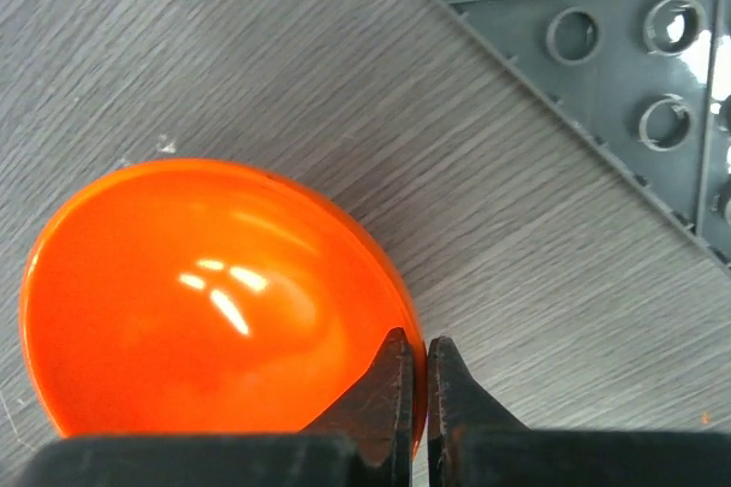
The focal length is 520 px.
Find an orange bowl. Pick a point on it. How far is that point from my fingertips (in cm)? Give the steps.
Where the fingertips would meet: at (423, 346), depth: about 14.9 cm
Orange bowl: at (215, 300), depth: about 15.9 cm
Forward = object depth - fingertip depth = 15.9 - 14.9 = 1.0 cm
Right of the fingertips: about -6.4 cm
Down from the fingertips: about -1.3 cm
Straight-line distance = sqrt(forward^2 + right^2 + down^2) = sqrt(1.0^2 + (-6.4)^2 + (-1.3)^2) = 6.6 cm
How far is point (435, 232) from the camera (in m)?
0.176
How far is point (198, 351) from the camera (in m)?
0.162
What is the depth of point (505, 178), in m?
0.165
